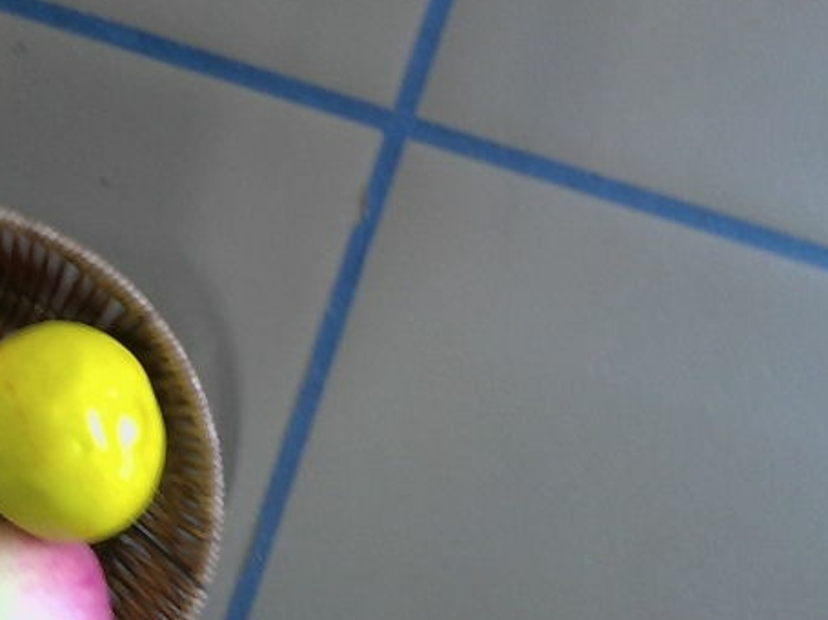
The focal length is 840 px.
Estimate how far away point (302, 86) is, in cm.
35.3
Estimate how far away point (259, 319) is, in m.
0.36
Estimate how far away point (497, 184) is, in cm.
35.9
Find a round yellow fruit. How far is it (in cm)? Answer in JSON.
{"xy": [51, 437], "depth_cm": 27.2}
